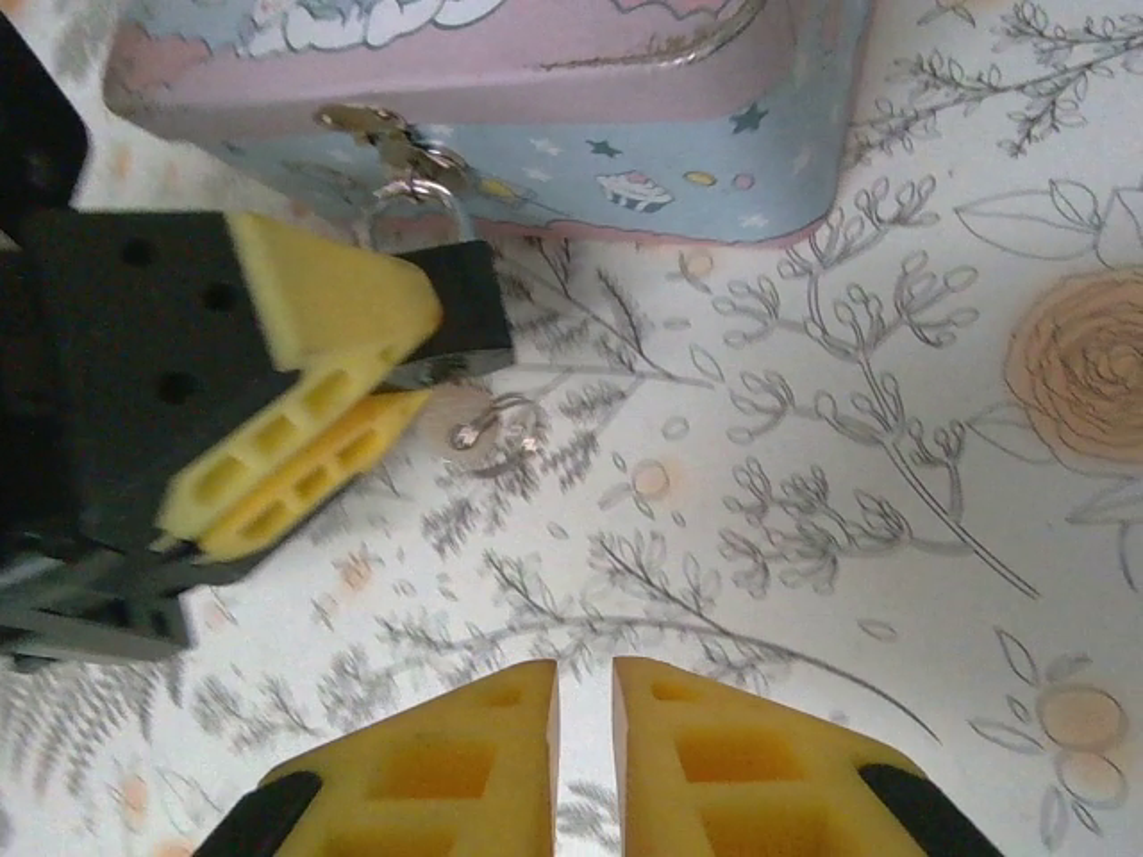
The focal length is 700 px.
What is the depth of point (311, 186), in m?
0.196
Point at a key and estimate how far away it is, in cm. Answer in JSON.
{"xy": [500, 425], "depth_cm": 19.2}
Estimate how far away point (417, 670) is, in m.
0.190
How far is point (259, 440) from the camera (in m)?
0.120
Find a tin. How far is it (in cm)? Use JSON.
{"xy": [536, 108], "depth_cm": 12.3}
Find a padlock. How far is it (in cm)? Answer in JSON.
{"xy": [468, 300], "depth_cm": 14.4}
